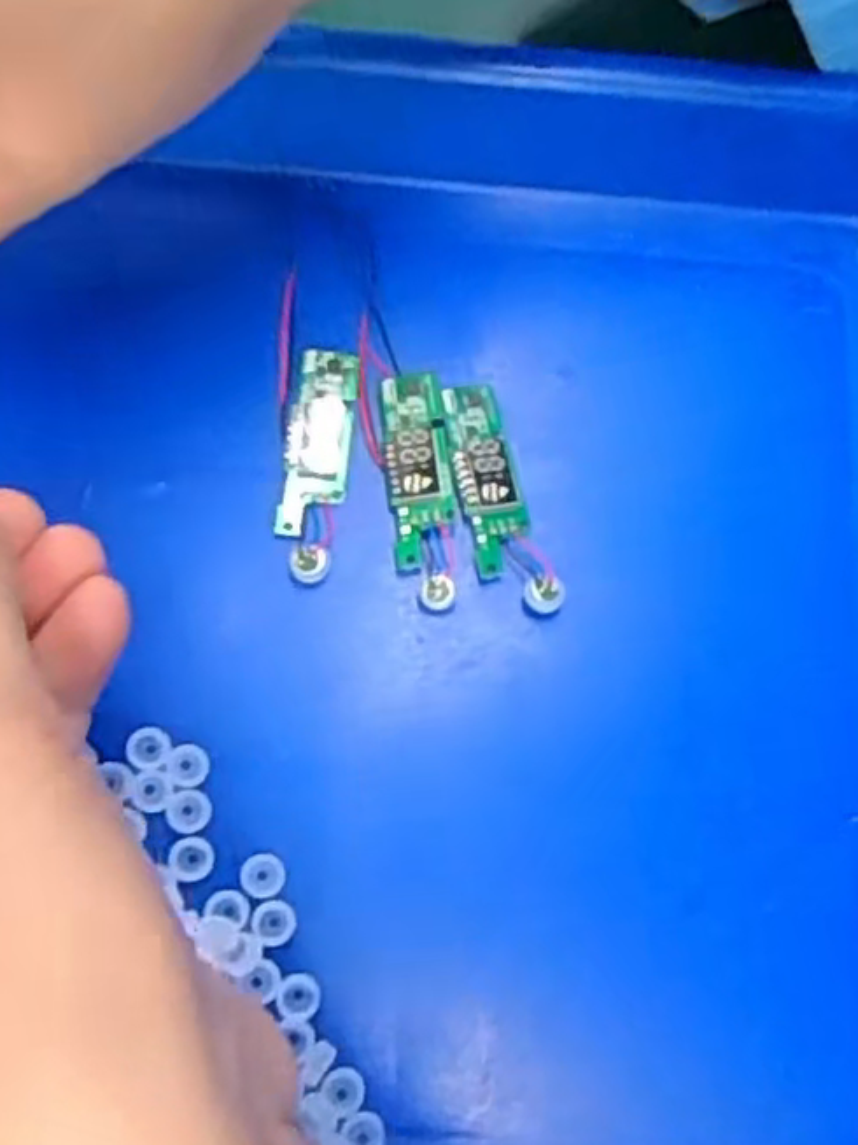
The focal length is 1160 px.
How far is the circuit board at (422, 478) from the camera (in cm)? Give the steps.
Opposite edges: (404, 373), (435, 613)
Actual span ≈ 4.9 cm
Span in pixels = sqrt((435 - 404)^2 + (613 - 373)^2) = 242 px
Depth = focal length * actual span / span in pixels = 1160 * 4.9 / 242 = 23.5 cm
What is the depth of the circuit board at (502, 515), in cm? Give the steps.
Opposite edges: (450, 386), (533, 616)
Actual span ≈ 5.0 cm
Span in pixels = sqrt((533 - 450)^2 + (616 - 386)^2) = 245 px
Depth = focal length * actual span / span in pixels = 1160 * 5.0 / 245 = 23.7 cm
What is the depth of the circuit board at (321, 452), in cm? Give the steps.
Opposite edges: (330, 349), (301, 584)
Actual span ≈ 4.9 cm
Span in pixels = sqrt((330 - 301)^2 + (584 - 349)^2) = 237 px
Depth = focal length * actual span / span in pixels = 1160 * 4.9 / 237 = 24.0 cm
